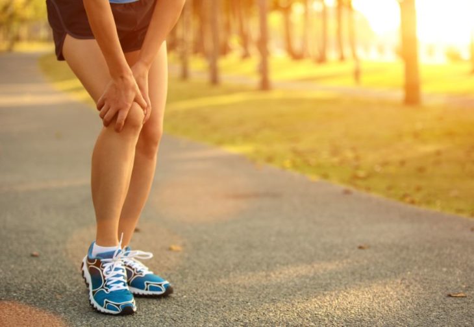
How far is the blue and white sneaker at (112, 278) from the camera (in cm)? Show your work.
Edge pixels: (93, 241), (112, 314)
Real span parallel to the image plane ≈ 33.5 cm
Span in the image = √((112 - 93)² + (314 - 241)²) = 75 px
Focal length ≈ 720 px
Depth = focal length × real span / span in the image = 720 × 33.5 / 75 = 321.6 cm
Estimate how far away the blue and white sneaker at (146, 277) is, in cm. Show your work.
Edge pixels: (127, 247), (158, 297)
Real span parallel to the image plane ≈ 27.9 cm
Span in the image = √((158 - 127)² + (297 - 247)²) = 59 px
Depth = focal length × real span / span in the image = 720 × 27.9 / 59 = 340.5 cm
